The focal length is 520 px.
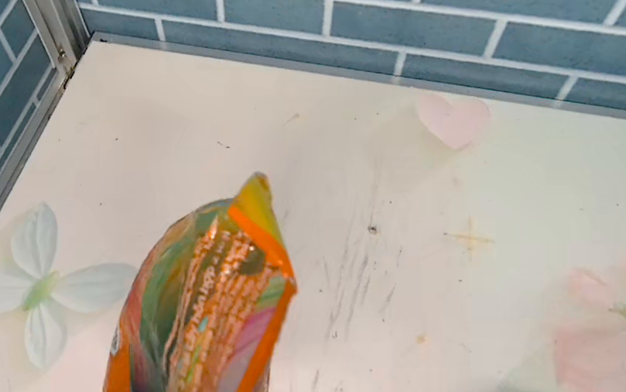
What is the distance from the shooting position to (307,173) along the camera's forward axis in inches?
15.35

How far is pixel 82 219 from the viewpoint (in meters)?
0.359

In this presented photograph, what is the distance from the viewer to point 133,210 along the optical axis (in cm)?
36.6

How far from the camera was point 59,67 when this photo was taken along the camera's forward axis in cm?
48.4

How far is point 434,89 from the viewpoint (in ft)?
1.437

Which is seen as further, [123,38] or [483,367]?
[123,38]

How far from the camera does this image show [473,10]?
409 mm

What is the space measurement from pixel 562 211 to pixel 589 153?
0.052 metres

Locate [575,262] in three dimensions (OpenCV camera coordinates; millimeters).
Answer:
(157, 38, 370)

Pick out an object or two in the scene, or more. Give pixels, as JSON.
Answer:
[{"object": "held candy bag", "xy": [187, 342]}]

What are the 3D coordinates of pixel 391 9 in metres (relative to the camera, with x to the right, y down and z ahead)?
(0.055, -0.133, 0.417)

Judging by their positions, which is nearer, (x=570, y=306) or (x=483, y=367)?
(x=483, y=367)

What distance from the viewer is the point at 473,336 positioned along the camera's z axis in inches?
13.43

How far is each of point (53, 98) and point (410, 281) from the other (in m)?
0.364

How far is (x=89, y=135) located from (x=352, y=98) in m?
0.214

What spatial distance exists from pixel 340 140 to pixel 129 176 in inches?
6.43

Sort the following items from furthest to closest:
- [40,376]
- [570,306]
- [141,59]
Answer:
[141,59], [570,306], [40,376]

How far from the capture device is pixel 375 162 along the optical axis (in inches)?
15.68
